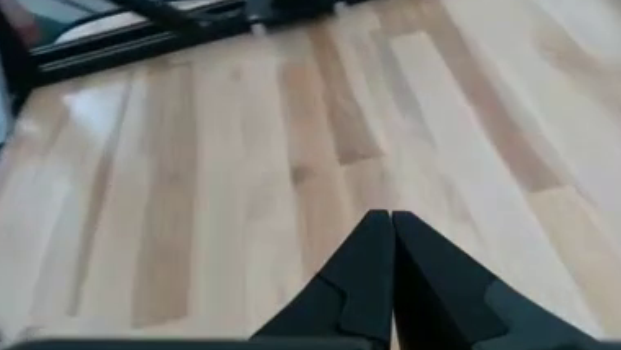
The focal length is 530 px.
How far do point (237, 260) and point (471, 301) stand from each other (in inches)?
14.37

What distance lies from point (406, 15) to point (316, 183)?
0.28m

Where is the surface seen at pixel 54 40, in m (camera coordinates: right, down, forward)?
(-0.361, -0.191, 0.758)

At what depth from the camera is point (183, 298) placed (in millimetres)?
408

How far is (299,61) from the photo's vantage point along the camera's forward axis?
0.61 m

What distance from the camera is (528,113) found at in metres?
0.46

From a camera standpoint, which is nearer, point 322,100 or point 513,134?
point 513,134

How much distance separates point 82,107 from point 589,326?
571mm

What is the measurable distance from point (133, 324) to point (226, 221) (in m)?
0.10

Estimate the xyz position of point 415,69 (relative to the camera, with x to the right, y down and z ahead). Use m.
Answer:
(0.110, -0.110, 0.544)

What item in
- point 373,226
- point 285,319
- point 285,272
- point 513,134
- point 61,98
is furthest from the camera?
point 61,98

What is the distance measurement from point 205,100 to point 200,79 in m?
0.05

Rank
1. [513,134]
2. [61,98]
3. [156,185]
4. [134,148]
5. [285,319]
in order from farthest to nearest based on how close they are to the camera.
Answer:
[61,98]
[134,148]
[156,185]
[513,134]
[285,319]

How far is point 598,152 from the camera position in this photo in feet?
1.34

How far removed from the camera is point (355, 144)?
1.585 ft

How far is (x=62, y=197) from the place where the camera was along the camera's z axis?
527 mm

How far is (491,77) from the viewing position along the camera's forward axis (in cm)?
50.7

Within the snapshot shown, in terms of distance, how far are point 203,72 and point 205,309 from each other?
33.0 cm

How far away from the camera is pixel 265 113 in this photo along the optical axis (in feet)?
1.80

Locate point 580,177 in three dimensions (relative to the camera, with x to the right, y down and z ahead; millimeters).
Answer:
(209, 2, 398)

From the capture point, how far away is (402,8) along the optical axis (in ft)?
2.09

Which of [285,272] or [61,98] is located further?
[61,98]

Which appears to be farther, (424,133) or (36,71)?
(36,71)
